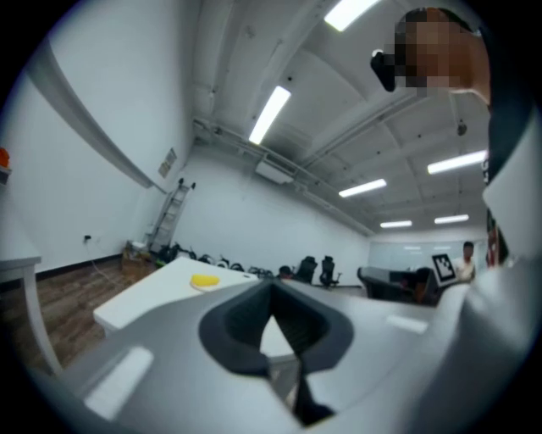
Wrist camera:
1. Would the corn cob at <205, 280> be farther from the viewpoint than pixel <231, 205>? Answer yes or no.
No.
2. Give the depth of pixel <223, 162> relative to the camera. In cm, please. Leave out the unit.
326.9
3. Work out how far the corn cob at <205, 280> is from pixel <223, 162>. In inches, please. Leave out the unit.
135.4
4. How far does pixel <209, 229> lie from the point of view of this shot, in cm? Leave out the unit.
296.6
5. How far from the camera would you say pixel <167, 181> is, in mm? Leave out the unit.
2332
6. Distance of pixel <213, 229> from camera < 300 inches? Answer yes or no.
Yes.
